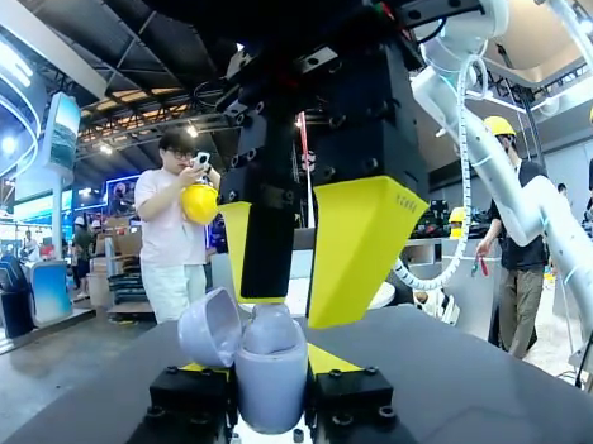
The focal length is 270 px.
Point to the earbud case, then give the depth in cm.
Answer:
[271,358], 6.7 cm

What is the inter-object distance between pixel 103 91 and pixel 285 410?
178.52 inches

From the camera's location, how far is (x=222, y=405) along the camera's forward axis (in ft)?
0.188

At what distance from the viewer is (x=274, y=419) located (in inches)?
2.62

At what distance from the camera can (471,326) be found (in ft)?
5.237

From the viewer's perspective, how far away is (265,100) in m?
0.107

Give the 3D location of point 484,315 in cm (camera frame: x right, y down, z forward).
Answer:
(139.6, 63.4, 150.4)

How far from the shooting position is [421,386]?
0.881 feet

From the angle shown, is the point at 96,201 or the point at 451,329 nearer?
the point at 451,329

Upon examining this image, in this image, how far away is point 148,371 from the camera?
32.5 cm

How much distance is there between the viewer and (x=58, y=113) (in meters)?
2.041

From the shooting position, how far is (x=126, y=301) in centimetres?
276.1

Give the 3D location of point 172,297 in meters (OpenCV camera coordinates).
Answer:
(-0.591, 0.361, 1.147)

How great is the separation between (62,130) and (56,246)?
4.809 feet

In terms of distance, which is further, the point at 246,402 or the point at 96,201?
the point at 96,201

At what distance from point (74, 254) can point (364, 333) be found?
192.92 inches

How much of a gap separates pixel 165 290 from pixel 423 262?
2.457 metres

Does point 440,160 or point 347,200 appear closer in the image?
point 347,200
